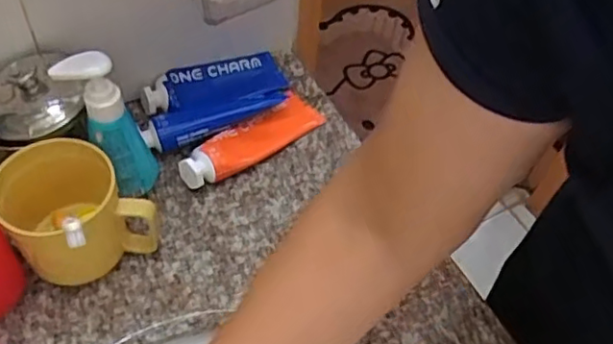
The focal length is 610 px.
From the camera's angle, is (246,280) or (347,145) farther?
(347,145)

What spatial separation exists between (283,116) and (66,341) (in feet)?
0.923

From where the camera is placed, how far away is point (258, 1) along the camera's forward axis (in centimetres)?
49.6

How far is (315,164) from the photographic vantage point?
22.85 inches

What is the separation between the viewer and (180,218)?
0.534 metres

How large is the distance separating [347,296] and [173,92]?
306 millimetres

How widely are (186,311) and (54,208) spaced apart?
14.8cm

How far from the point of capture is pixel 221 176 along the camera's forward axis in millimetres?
549

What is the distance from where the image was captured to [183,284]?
496 mm

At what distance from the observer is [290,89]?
63.6 centimetres

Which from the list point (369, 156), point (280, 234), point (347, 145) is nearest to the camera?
point (369, 156)

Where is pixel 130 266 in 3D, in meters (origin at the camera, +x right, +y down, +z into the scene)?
(-0.144, 0.078, 0.502)

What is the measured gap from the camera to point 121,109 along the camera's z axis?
0.466 metres

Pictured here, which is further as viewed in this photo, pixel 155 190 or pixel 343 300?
pixel 155 190

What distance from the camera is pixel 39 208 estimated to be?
0.514 meters

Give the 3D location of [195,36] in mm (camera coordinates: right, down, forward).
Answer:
(-110, -135, 609)

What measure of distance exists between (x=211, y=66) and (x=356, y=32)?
132.6 cm

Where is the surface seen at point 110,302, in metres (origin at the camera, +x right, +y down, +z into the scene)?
(-0.155, 0.103, 0.484)

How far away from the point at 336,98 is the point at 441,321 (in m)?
1.275

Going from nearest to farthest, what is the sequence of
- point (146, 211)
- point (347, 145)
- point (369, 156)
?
point (369, 156) < point (146, 211) < point (347, 145)

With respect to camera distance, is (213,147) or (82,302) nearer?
(82,302)

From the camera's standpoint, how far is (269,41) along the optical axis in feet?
2.156

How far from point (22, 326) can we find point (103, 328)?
0.060 meters
